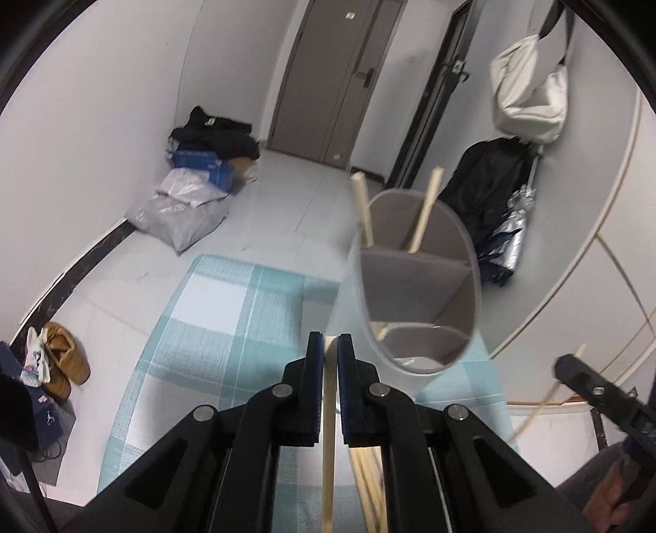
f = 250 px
1. Which is nearer to the camera, would you say: the point at (434, 141) or the holder seen at (418, 283)? Answer in JSON.
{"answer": "holder seen at (418, 283)"}
2. What's nearer the camera in this picture, the point at (354, 83) or the point at (283, 482)? Answer in JSON.
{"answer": "point at (283, 482)"}
3. depth of the point at (190, 158)
Use cm. Roughly is fine. Answer in JSON.
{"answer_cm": 97}
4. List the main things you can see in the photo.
Gripper, sticks, grey holder, checkered cloth, bags, shoes, door
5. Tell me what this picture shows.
A black gripper holds a thin wooden stick near a grey divided container on a checkered cloth, with bags, shoes and a door in the room beyond.
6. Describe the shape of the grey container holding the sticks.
It is a rounded, open-topped cup with dividers inside.
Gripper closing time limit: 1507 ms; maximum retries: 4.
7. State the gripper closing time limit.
The gripper closing time limit is 1507 ms.
